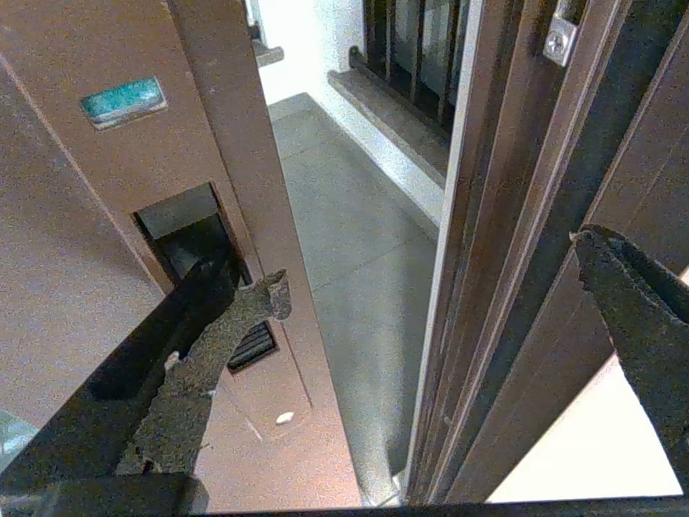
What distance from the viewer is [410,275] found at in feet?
4.628

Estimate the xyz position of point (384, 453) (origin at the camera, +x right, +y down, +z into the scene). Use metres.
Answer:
(0.100, 0.484, 1.134)

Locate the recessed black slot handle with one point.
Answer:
[194,245]

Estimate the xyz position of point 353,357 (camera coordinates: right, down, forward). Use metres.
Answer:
(0.026, 0.273, 1.275)

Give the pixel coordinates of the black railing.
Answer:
(413, 50)

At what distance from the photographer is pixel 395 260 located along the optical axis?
1.443 m

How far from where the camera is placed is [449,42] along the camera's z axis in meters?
1.161

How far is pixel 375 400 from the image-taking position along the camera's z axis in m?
1.208

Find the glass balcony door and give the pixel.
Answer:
[54,216]

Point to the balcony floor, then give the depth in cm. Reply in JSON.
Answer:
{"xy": [355, 237], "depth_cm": 150.0}

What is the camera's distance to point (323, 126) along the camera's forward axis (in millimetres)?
1807

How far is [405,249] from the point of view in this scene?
1.465 meters

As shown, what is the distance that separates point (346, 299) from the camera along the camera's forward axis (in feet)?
4.514

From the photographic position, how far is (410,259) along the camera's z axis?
1.440 m
